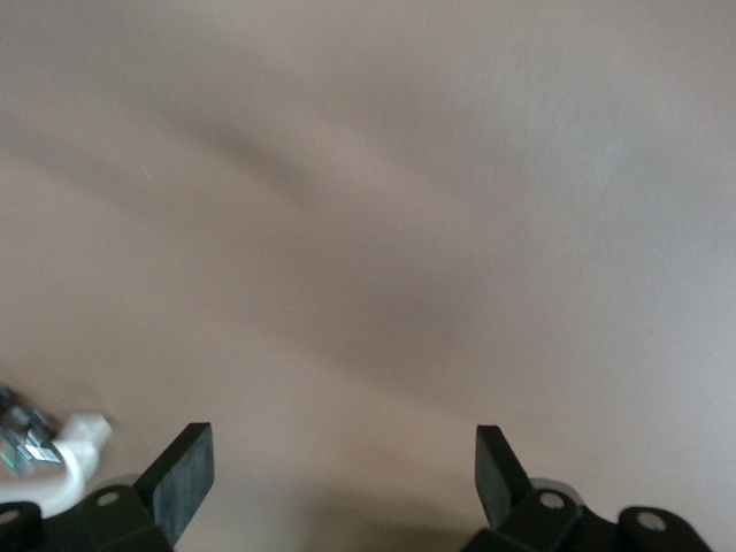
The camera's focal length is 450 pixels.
For this image, determine the depth of the spot at (398,512). Measure in cm. Leave out the unit.

43.0

For this image, determine the depth of the spot at (153,60). Measure in cm. Leave out the unit.

20.2

How far is the spot at (636,521) from where the picture was taken? Measure in cm. Leave out the unit.

9.5

How far into the scene is the spot at (528,412), counting from the camera? Measure in cm. Leave out the unit.

35.5

Find the depth of the spot at (251,93). Measure in cm. Leave out the unit.

21.3

In terms of distance to the camera, which is greater: the spot at (329,266) or the spot at (514,501)?

spot at (329,266)

